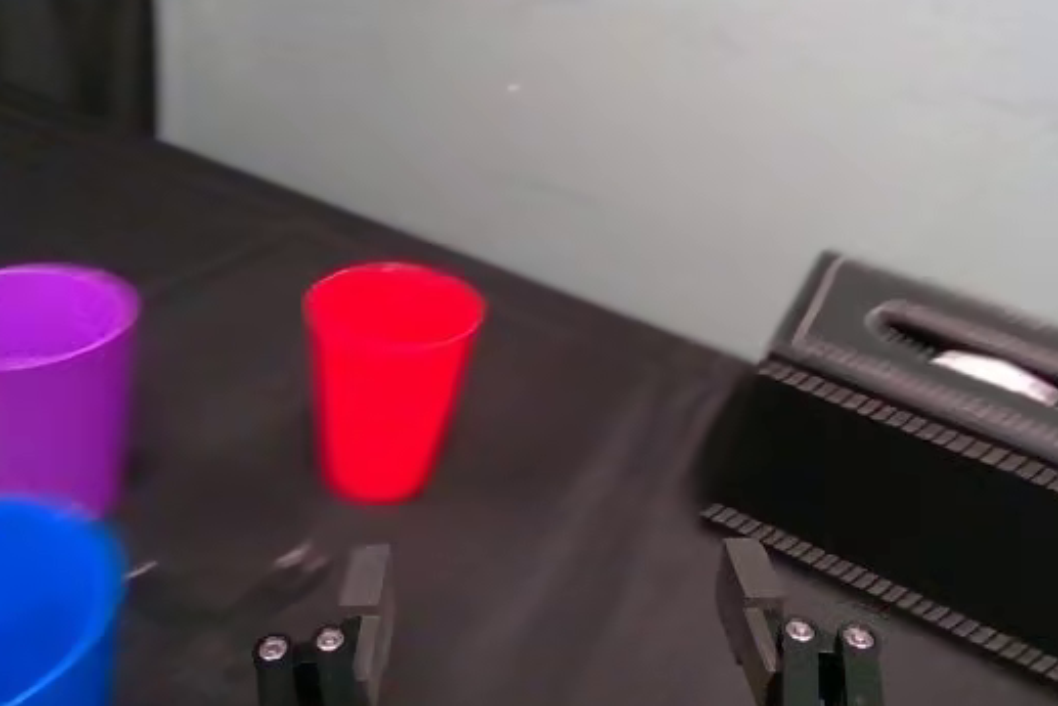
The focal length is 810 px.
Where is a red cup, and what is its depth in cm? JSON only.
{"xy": [385, 381], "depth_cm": 28.7}
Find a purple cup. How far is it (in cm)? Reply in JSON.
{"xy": [23, 381], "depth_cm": 24.1}
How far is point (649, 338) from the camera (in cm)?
49.2
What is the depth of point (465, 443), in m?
0.375
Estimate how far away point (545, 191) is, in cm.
82.9
